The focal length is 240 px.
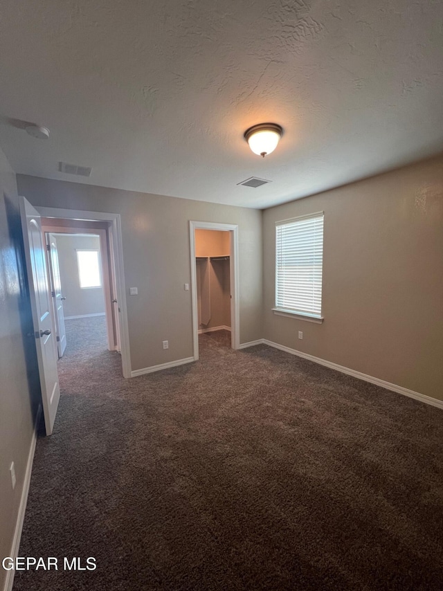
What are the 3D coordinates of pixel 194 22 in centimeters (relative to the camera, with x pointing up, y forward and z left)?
(118, 105, 12)

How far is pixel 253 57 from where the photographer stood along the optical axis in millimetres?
1229

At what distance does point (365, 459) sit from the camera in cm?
191

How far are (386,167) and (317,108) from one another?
1526mm

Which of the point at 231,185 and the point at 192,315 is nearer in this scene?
the point at 231,185

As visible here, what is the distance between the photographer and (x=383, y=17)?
1.05 m

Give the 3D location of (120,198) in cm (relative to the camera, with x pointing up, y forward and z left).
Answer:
(128, 320, 134)

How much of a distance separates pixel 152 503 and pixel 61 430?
4.44 feet

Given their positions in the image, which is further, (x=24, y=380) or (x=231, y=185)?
(x=231, y=185)

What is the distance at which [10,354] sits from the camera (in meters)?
1.71

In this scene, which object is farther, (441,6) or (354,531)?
(354,531)

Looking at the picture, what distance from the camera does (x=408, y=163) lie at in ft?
8.41

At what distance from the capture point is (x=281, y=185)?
3.18m

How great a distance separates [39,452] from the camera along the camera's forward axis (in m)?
2.07

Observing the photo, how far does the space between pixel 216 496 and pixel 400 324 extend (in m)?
2.62

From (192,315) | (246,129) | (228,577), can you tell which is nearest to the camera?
(228,577)

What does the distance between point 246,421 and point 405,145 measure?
2.94 m

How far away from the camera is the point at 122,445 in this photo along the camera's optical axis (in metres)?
2.12

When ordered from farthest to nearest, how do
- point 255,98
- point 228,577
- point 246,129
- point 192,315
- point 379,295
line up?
point 192,315, point 379,295, point 246,129, point 255,98, point 228,577

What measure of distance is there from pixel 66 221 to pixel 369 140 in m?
4.10

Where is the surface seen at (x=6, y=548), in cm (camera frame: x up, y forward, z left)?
(-122, 117, 103)

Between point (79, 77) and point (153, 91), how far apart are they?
39 cm

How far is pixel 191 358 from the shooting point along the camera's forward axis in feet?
13.0
